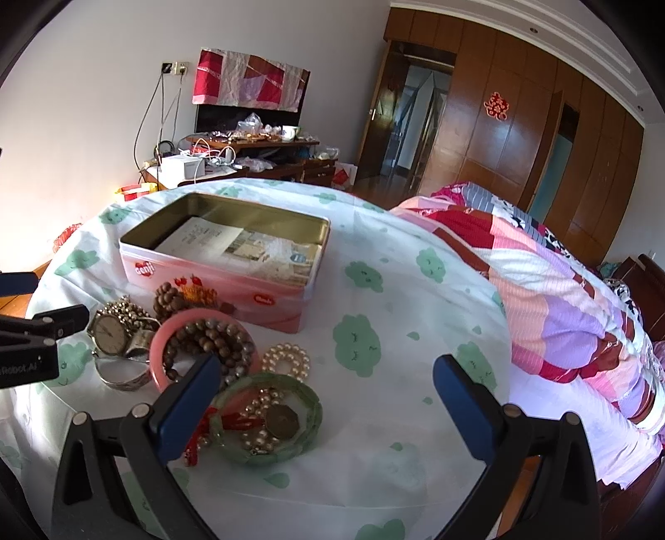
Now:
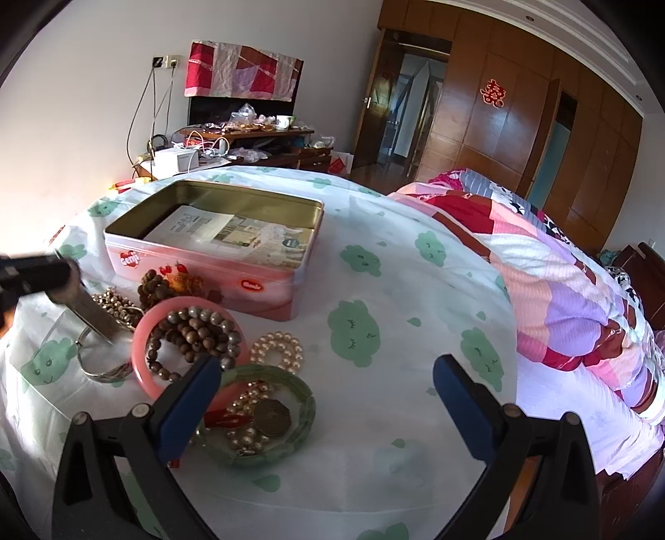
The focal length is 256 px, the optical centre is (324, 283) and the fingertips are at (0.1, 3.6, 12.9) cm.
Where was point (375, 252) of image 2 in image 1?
[377, 268]
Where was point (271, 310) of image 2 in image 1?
[280, 322]
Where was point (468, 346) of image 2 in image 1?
[463, 358]
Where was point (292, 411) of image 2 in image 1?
[300, 415]
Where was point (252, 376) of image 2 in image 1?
[264, 383]
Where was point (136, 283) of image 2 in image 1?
[150, 292]
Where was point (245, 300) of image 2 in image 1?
[257, 312]
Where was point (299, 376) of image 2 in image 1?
[307, 384]
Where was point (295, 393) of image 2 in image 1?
[303, 399]
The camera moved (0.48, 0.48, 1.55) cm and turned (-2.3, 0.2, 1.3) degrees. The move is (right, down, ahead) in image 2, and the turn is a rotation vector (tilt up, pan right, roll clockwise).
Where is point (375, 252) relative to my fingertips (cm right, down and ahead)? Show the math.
Match in image 1: (377, 268)
Lens distortion: small
Corrected for the turn = (377, 268) rotated by (2.3, -0.2, -1.3) degrees = (376, 256)
Disparity in y = 256 − 252 = 4 px, too small to triangulate
Estimated depth ≈ 30.4 cm
Right of the camera = (x − centre x) × depth / focal length = (375 − 324) × 30.4 / 256 = 6.1 cm
Down from the camera = (y − centre y) × depth / focal length = (252 − 283) × 30.4 / 256 = -3.7 cm
Offset = (right, down, depth) − fingertips = (6.1, -3.7, 30.4) − (0.1, 3.6, 12.9) = (6.0, -7.3, 17.5) cm
Between the fingers? no
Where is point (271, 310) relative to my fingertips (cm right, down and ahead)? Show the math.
Match in image 1: (280, 322)
Lens distortion: small
Corrected for the turn = (280, 322) rotated by (2.3, -0.2, -1.3) degrees = (280, 313)
Disparity in x = 280 − 271 = 9 px, too small to triangulate
Estimated depth ≈ 19.2 cm
Right of the camera = (x − centre x) × depth / focal length = (271 − 324) × 19.2 / 256 = -4.0 cm
Down from the camera = (y − centre y) × depth / focal length = (310 − 283) × 19.2 / 256 = 2.0 cm
Offset = (right, down, depth) − fingertips = (-4.0, 2.0, 19.2) − (0.1, 3.6, 12.9) = (-4.1, -1.6, 6.3) cm
Between the fingers? no
